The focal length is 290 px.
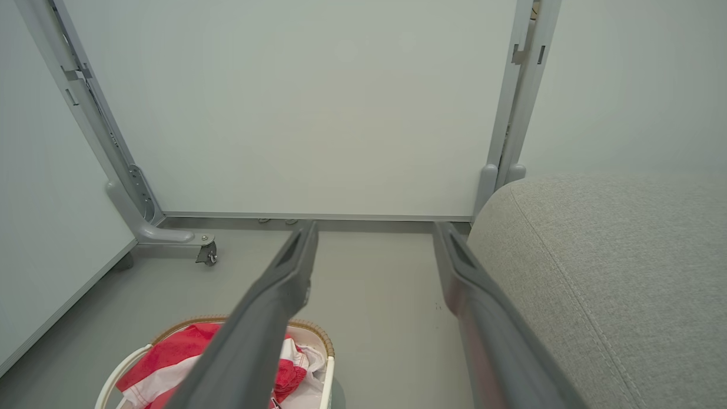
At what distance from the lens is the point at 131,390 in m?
0.400

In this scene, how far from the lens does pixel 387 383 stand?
0.517 m

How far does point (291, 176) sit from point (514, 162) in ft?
1.879

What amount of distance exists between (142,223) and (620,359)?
0.958 meters

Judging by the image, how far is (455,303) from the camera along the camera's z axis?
0.084 m

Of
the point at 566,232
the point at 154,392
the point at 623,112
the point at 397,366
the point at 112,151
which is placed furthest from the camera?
the point at 112,151

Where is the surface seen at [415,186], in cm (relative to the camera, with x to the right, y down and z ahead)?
(13.8, -4.7, 76.9)

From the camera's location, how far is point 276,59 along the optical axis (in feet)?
2.062

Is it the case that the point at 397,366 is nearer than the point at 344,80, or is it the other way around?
the point at 397,366

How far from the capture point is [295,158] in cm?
75.5

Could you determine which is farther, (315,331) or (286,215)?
(286,215)

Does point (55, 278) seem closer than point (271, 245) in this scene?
Yes

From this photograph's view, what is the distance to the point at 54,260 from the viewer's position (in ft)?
1.872

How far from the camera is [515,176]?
2.358ft

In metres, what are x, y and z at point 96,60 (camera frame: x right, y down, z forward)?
(-0.630, -0.339, 0.652)

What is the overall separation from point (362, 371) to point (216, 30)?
0.752 m

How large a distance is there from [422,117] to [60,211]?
0.809 metres

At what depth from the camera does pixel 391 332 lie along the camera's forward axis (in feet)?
1.969

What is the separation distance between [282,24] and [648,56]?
756mm

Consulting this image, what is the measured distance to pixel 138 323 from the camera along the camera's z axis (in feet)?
2.126

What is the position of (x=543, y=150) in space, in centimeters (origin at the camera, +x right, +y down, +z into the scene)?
(43.2, -13.0, 68.8)

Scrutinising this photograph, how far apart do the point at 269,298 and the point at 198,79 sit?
29.83 inches

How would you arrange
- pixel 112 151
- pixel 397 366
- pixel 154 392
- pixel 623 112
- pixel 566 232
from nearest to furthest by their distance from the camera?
pixel 566 232
pixel 154 392
pixel 397 366
pixel 623 112
pixel 112 151
